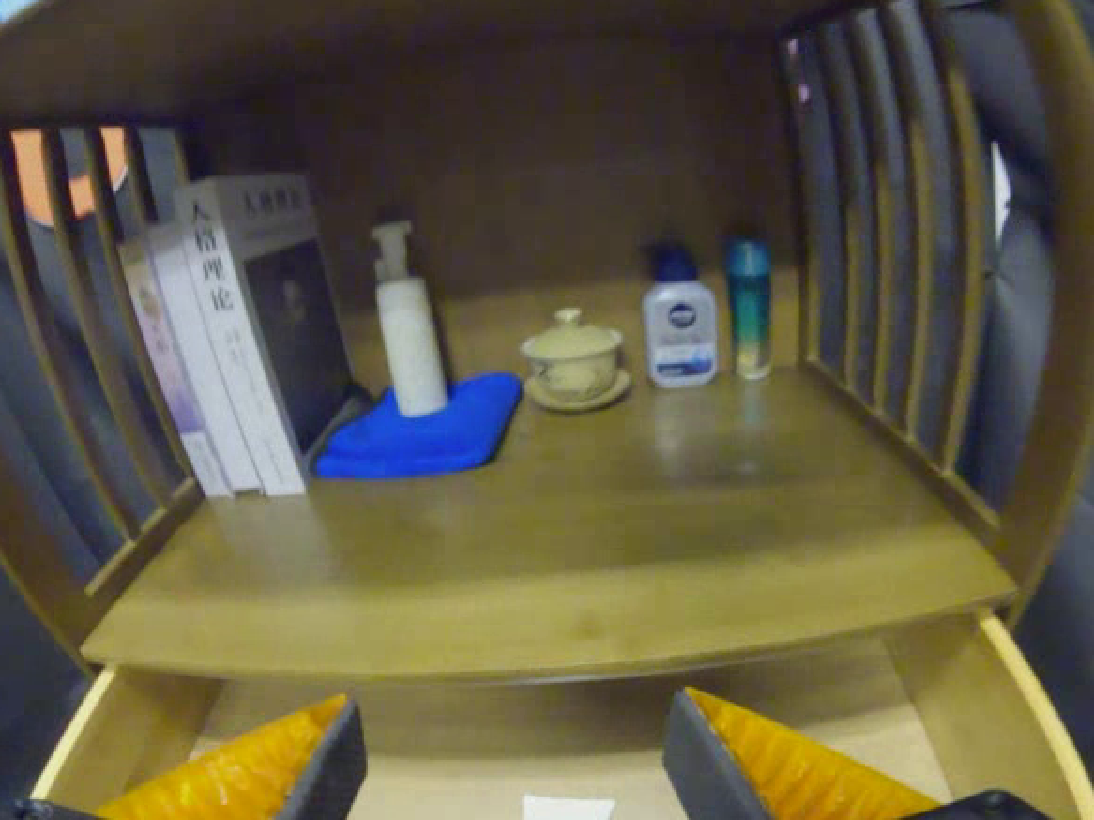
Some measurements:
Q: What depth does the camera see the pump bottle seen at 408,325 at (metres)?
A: 0.484 metres
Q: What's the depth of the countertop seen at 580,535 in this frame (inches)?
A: 13.3 inches
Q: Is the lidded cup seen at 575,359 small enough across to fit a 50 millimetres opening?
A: no
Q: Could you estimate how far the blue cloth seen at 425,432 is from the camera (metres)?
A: 0.448 metres
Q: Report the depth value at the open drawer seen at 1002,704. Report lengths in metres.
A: 0.198 metres
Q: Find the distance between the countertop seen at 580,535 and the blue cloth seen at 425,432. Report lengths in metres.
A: 0.170 metres
